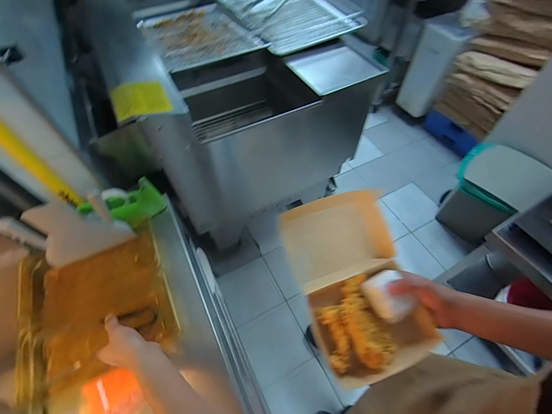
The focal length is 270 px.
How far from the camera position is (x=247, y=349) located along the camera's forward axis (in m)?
1.28

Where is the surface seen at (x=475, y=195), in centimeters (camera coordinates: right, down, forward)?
(105.1, -6.3, 141.4)

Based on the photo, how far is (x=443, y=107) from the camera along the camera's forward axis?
201.8cm

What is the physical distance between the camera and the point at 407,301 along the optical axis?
0.41 meters

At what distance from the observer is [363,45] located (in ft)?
7.20

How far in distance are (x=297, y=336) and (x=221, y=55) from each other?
132.4cm

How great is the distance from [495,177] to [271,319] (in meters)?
1.45

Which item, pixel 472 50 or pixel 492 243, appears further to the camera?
pixel 472 50

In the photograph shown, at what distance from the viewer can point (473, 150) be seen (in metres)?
1.59

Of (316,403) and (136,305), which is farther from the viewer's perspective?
(316,403)

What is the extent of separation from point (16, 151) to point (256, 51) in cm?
87.9

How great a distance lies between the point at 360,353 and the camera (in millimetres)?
381

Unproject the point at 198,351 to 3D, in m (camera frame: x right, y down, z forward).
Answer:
(-0.188, 0.348, 0.647)

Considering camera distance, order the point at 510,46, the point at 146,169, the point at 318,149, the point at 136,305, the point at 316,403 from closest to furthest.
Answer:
the point at 136,305, the point at 146,169, the point at 316,403, the point at 318,149, the point at 510,46

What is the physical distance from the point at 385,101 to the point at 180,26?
1.69m

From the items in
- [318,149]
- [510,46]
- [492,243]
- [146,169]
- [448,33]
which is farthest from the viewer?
[448,33]

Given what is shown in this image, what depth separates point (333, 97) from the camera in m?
1.12

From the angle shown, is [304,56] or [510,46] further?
[510,46]

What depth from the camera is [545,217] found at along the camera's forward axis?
90.6 cm

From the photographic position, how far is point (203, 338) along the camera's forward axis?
64.7 cm

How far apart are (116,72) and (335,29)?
0.95 metres

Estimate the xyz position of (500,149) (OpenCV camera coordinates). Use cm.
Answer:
(128.1, -32.9, 153.2)

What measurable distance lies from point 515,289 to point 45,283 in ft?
5.31
